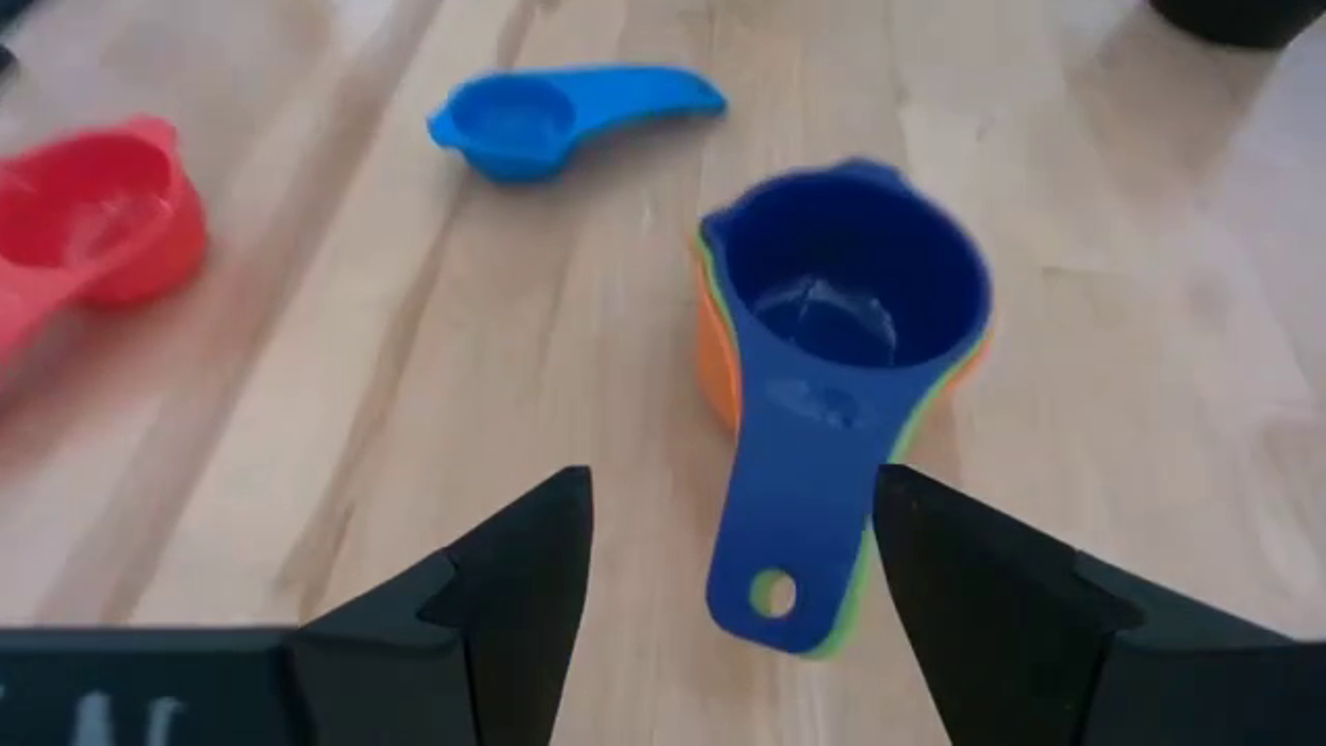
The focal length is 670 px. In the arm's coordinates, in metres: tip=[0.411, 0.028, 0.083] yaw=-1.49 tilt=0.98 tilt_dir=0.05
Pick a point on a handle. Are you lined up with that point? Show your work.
Handle: pixel (780, 517)
Going straight down, the gripper lands at: (709, 571)
Error right in the image ≈ 0.015 m
Error up in the image ≈ 0.011 m
Image right, in the arm's axes = (cos(yaw), sin(yaw)) = (cos(-1.49), sin(-1.49)) = (0.081, -0.997)
Image up, in the arm's axes = (-sin(yaw), cos(yaw)) = (0.997, 0.081)
Move = error right × image right + error up × image up = 0.015 × (0.081, -0.997) + 0.011 × (0.997, 0.081) = (0.012, -0.014) m
Goal = tip + move = (0.411, 0.028) + (0.012, -0.014) = (0.423, 0.014) m
Distance to move = √(0.012² + (-0.014)²) = 0.018 m
Lined up (within 0.02 m)? 0.018 < 0.02, so yes
